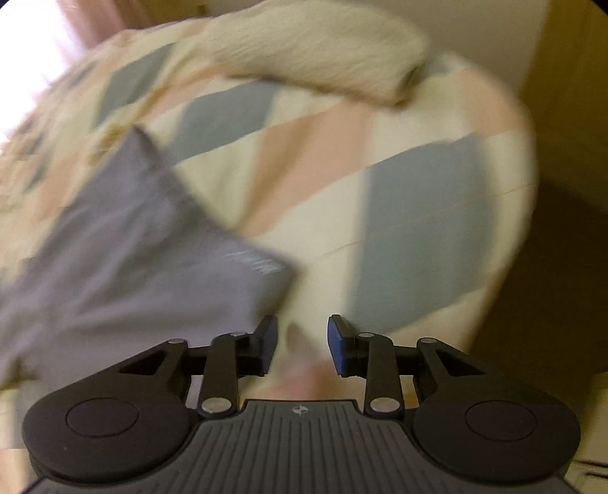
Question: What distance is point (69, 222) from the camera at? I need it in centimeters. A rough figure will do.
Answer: I'd say 28 centimeters.

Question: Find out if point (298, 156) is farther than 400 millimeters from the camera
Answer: No

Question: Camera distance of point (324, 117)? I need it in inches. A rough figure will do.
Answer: About 11 inches.

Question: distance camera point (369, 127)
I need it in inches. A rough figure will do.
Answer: Maybe 10 inches.

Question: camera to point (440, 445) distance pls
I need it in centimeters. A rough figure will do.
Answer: I'd estimate 4 centimeters.

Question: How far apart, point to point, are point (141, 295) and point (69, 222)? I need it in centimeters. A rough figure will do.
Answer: Best guess: 20 centimeters.

